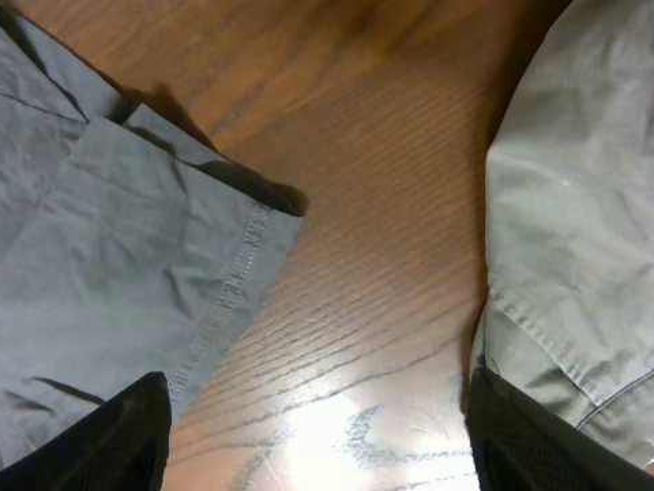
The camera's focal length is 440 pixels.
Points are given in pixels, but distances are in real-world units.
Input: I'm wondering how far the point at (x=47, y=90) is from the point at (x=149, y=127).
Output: The estimated distance from the point at (x=47, y=90) to the point at (x=149, y=127) is 0.074 metres.
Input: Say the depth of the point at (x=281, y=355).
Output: The distance from the camera to the point at (x=281, y=355) is 0.275 metres.
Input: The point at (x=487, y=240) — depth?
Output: From the lens, the point at (x=487, y=240) is about 0.231 metres away.
